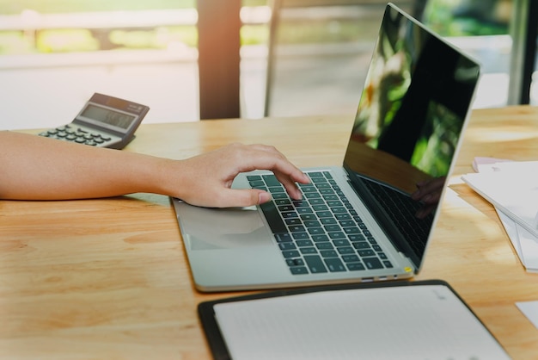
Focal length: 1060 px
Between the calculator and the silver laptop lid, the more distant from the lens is the calculator.
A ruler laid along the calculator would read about 14.3 cm.
